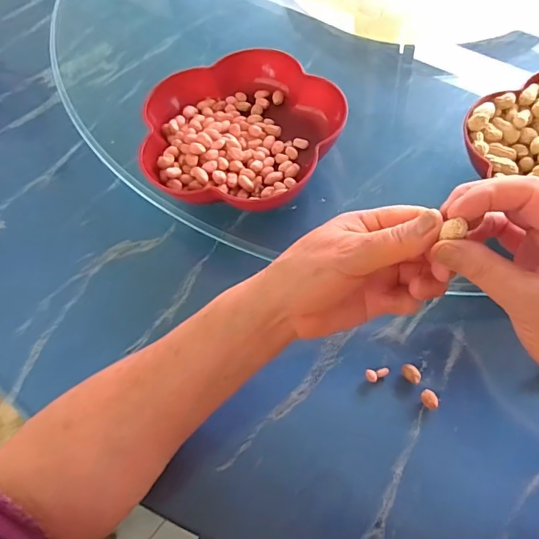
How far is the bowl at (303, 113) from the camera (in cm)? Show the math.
Opposite edges: (141, 116), (347, 116)
Physical span ≈ 18.3 cm
Span in pixels = 347 - 141 = 206 px
Focal length ≈ 450 px
Depth = focal length * physical span / span in pixels = 450 * 18.3 / 206 = 40.0 cm
